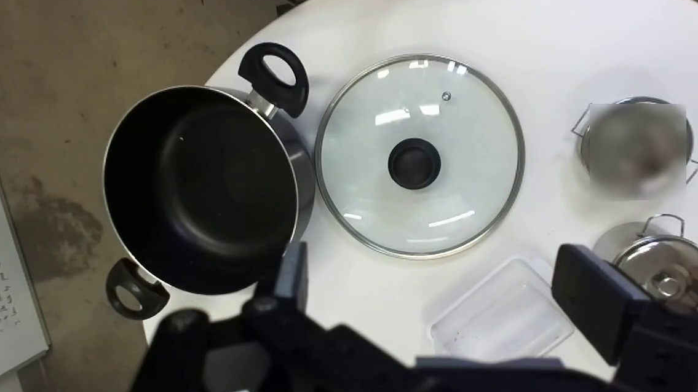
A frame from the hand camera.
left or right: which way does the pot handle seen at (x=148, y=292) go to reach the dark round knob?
right
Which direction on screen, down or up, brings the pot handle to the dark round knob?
up
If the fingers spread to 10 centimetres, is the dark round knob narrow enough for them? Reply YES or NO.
YES
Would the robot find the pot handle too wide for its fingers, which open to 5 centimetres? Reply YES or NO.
YES
